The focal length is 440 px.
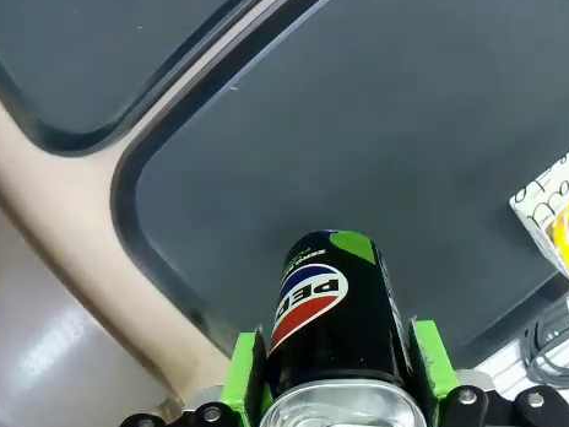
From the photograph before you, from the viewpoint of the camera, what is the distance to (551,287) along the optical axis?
26.8 cm

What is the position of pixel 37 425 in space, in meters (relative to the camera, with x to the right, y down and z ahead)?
(-0.258, 0.215, 0.372)

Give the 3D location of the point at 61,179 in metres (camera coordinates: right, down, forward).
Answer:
(-0.158, -0.024, 0.287)

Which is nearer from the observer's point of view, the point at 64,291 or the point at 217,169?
the point at 217,169

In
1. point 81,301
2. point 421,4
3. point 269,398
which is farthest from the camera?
point 81,301

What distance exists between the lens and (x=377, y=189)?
0.264 m

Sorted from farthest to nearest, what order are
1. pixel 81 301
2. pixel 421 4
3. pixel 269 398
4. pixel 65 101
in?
pixel 81 301, pixel 65 101, pixel 421 4, pixel 269 398

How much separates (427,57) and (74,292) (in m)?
0.294

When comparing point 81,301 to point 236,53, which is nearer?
point 236,53

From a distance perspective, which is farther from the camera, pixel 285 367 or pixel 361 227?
pixel 361 227

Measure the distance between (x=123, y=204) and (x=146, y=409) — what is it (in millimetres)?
179

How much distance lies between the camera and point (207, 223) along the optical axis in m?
0.283

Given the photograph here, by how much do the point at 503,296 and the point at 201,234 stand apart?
0.684 feet

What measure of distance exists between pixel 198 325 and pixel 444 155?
198 mm

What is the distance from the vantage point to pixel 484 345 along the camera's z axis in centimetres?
28.7

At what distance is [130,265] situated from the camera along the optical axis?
301mm

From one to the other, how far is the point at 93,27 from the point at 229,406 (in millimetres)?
249

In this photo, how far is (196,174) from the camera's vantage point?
274 mm

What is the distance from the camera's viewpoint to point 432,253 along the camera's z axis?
0.273 metres

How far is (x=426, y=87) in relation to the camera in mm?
243

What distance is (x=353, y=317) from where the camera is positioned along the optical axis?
0.145m

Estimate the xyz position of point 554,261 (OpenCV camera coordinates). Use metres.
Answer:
(0.164, 0.030, 0.234)

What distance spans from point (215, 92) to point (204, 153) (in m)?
0.038
